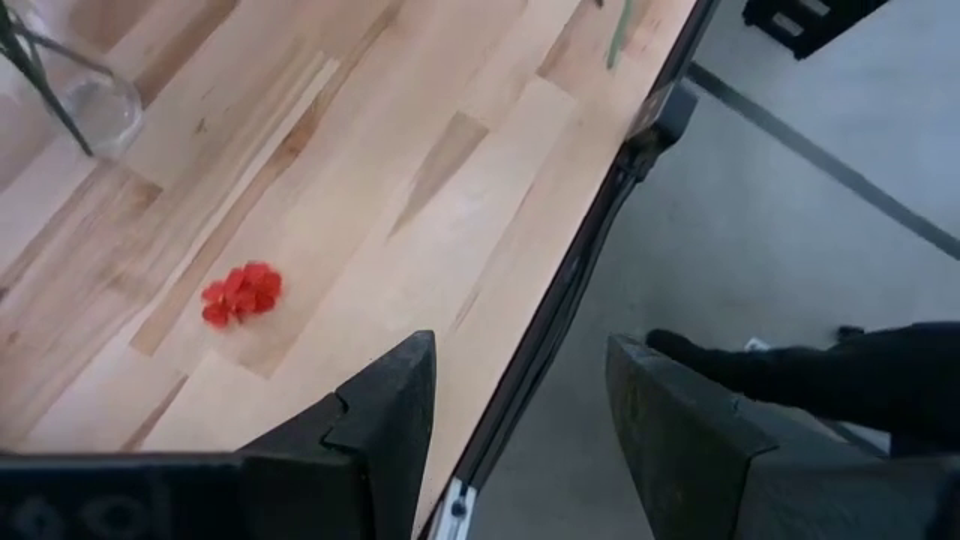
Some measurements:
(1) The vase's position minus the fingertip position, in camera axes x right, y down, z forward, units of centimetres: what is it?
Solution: (-27.7, -14.1, 22.4)
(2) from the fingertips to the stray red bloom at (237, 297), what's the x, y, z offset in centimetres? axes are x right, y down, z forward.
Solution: (-17.2, -0.3, 21.1)
